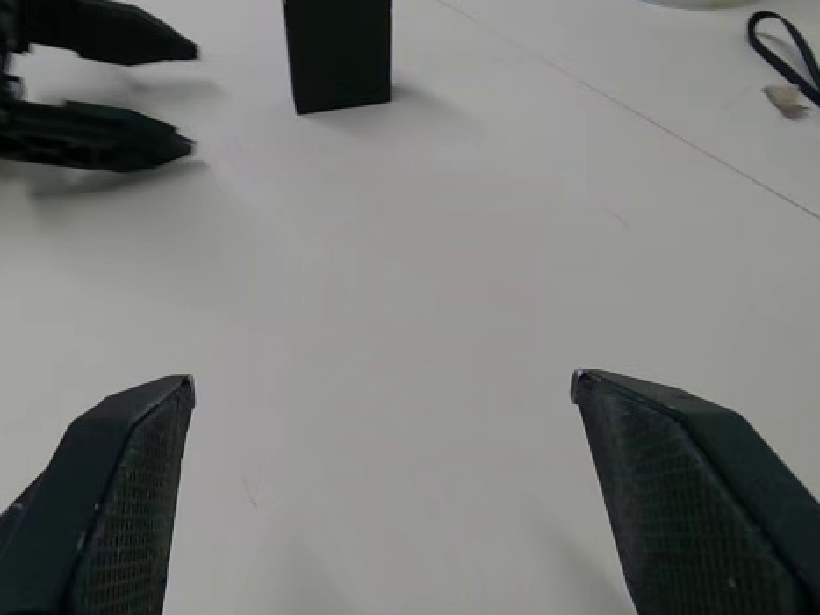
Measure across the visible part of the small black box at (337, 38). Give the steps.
Actual size ~ 4.1 cm
Endpoints: (289, 44), (390, 32)
Size in the image = sqrt((390 - 289)**2 + (44 - 32)**2) = 102 px
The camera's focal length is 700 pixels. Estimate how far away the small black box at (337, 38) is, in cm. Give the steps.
Depth = focal length * actual size / size in the image = 700 * 4.1 / 102 = 28.1 cm
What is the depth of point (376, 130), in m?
0.289
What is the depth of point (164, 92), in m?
0.319
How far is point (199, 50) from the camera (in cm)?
32.4
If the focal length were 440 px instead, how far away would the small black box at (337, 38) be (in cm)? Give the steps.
Depth = focal length * actual size / size in the image = 440 * 4.1 / 102 = 17.7 cm
